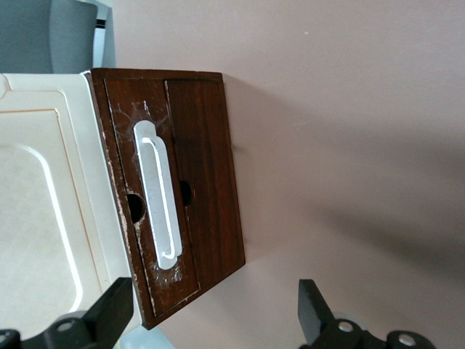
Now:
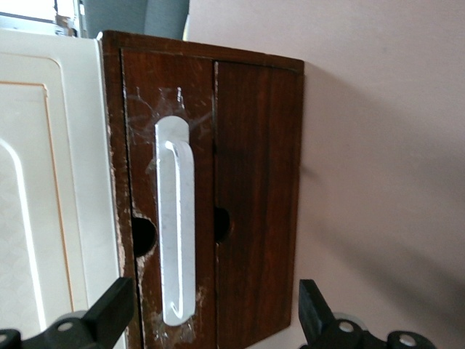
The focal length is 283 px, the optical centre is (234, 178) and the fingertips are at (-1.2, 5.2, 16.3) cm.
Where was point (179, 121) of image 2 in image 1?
[148, 123]
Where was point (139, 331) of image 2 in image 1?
[143, 276]
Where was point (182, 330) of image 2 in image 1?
[172, 273]
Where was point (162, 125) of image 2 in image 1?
[138, 127]
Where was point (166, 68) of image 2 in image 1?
[134, 89]
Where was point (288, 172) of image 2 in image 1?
[224, 150]
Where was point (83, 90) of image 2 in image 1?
[81, 110]
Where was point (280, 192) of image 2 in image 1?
[221, 165]
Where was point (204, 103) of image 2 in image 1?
[162, 109]
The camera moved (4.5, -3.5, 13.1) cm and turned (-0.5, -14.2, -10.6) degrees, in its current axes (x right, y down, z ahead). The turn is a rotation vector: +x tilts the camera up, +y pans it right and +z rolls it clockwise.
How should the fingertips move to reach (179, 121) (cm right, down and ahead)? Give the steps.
Match in image 1: (148, 123)
Lens distortion: small
Corrected for the turn = (148, 123) rotated by (0.5, 14.2, 10.6) degrees = (231, 115)
Parallax in x = 231 - 179 = 52 px
Pixels from centre = 231 - 234 = -3 px
Depth = (focal length · move right - pixels from centre · move ahead) / parallax = (283 · 4.5 - (-3) · 13.1) / 52 = (1273.5 - (-39.3)) / 52 = 1312.8 / 52 = 25.2 cm
Right of the camera = (x - centre x) · depth / focal length = (179 - 234) · 25.2 / 283 = -4.9 cm
Down from the camera = (y - centre y) · depth / focal length = (121 - 178) · 25.2 / 283 = -5.1 cm
From the fingertips = (right, down, depth) - fingertips = (-4.9, -5.1, 25.2) - (-1.2, 5.2, 16.3) = (-3.7, -10.3, 8.9) cm
Between the fingers? no
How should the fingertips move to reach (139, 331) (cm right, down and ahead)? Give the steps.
Match in image 1: (143, 276)
Lens distortion: small
Corrected for the turn = (143, 276) rotated by (0.5, 14.2, 10.6) degrees = (201, 257)
Parallax in y = 257 - 331 = -74 px
Pixels from centre = 257 - 178 = 79 px
Depth = (focal length · move down - pixels from centre · move ahead) / parallax = (283 · (-3.5) - 79 · 13.1) / (-74) = (-990.5 - 1034.9) / (-74) = -2025.4 / (-74) = 27.4 cm
Right of the camera ≈ -9.3 cm
Down from the camera ≈ 15.0 cm
From the fingertips = (right, down, depth) - fingertips = (-9.3, 15.0, 27.4) - (-1.2, 5.2, 16.3) = (-8.1, 9.8, 11.1) cm
Between the fingers? no
